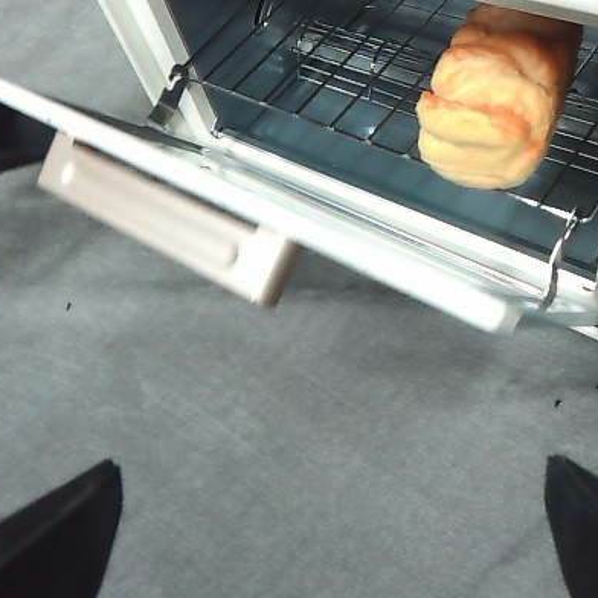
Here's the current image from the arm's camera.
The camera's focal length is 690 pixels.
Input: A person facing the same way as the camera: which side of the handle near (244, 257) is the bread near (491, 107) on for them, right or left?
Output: right
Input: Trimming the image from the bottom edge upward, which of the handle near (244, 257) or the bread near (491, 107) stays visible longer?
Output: the bread
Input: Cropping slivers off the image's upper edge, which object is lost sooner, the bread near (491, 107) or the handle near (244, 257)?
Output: the bread
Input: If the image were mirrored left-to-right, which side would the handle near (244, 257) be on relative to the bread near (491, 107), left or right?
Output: right
